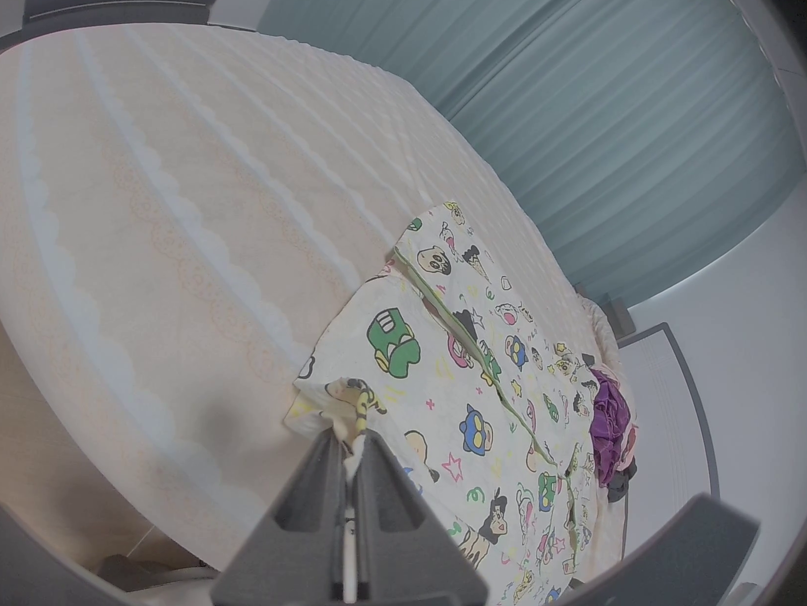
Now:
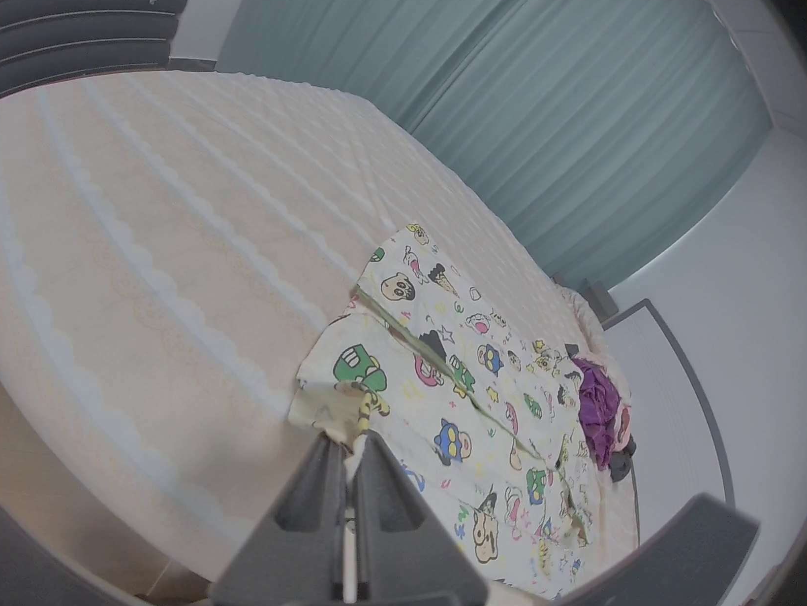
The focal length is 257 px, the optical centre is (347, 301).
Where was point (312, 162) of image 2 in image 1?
[352, 126]
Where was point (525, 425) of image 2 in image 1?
[543, 426]
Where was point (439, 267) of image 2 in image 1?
[474, 249]
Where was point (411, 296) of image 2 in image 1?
[447, 271]
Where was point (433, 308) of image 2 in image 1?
[466, 289]
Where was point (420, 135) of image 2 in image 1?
[457, 123]
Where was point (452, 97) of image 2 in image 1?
[495, 90]
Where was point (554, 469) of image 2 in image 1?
[564, 477]
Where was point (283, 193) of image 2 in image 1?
[323, 148]
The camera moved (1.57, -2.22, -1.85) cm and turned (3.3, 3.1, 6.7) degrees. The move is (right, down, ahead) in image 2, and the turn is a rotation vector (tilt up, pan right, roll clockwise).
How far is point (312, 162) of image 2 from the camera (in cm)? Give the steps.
Match in image 1: (352, 126)
Lens distortion: too large to triangulate
Depth by eye ≈ 36.9 cm
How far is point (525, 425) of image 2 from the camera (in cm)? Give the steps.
Match in image 1: (543, 426)
Lens distortion: too large to triangulate
Depth by eye ≈ 29.3 cm
